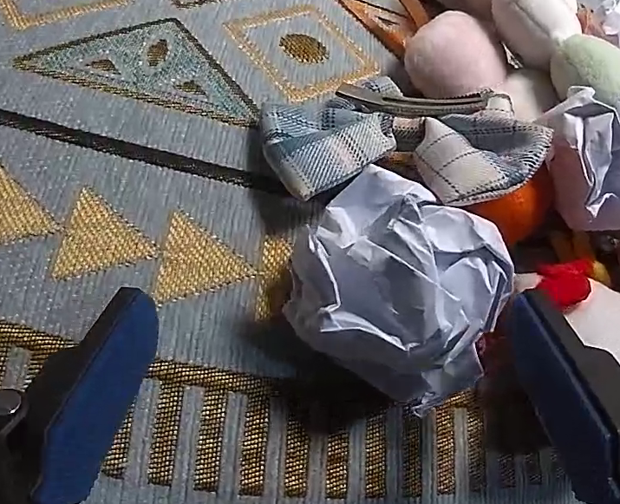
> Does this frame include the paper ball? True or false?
true
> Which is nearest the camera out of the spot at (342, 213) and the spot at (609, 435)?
the spot at (609, 435)
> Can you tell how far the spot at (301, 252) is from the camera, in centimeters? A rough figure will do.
approx. 12 centimeters
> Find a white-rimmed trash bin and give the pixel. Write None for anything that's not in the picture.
None
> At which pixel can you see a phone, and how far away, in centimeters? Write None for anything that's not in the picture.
None
